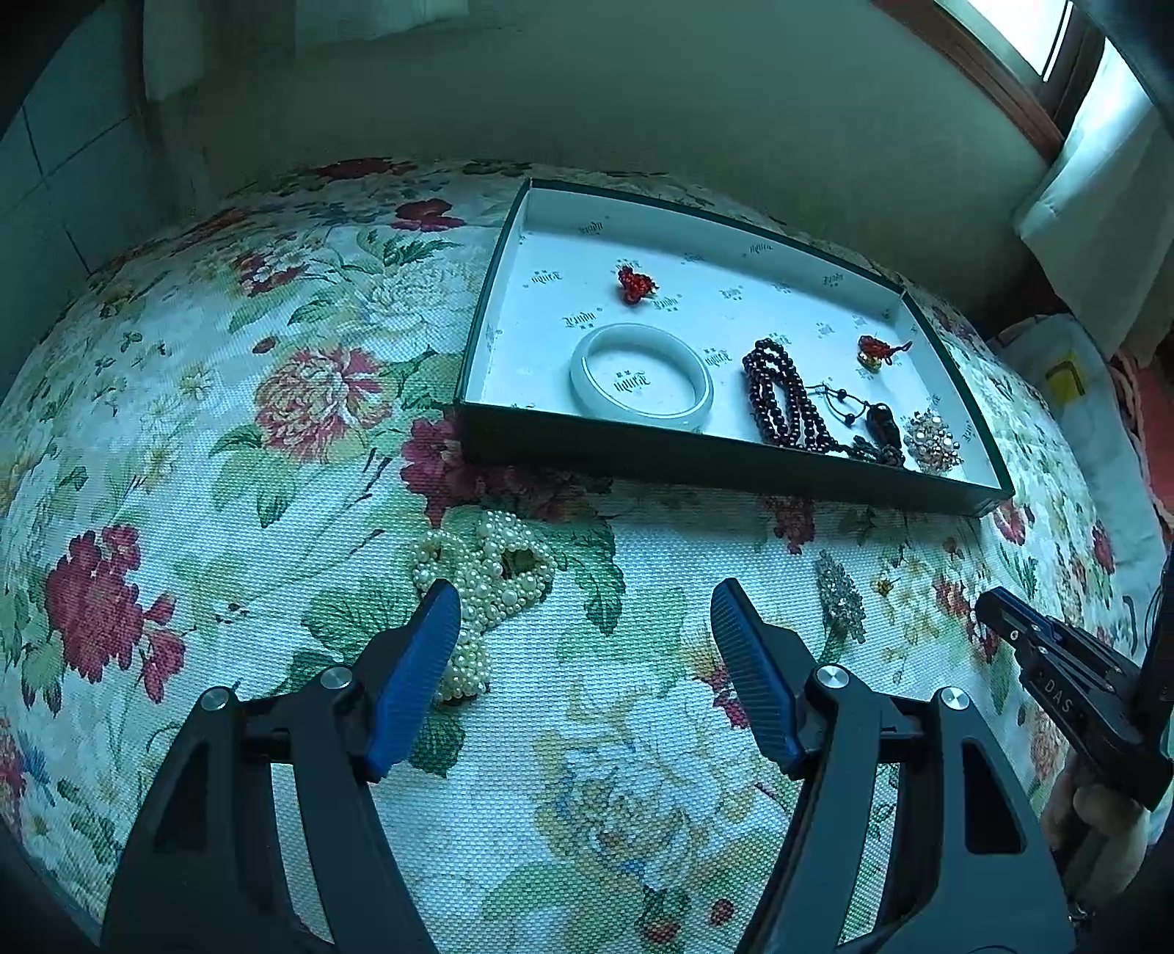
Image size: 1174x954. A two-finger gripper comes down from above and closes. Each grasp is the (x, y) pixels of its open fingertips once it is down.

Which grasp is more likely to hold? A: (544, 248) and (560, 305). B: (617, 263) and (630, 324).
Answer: B

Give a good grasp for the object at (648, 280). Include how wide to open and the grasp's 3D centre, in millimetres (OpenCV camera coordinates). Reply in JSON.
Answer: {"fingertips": [[603, 265], [660, 321]], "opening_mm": 59, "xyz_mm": [26, -108, 252]}

